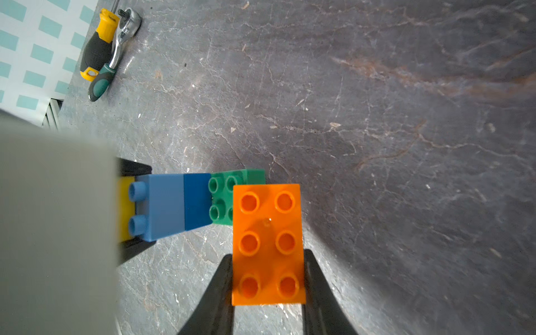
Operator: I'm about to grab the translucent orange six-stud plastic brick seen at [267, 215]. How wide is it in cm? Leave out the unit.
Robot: 3.2
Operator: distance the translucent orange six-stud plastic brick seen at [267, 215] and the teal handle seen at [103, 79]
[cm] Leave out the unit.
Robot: 35.8
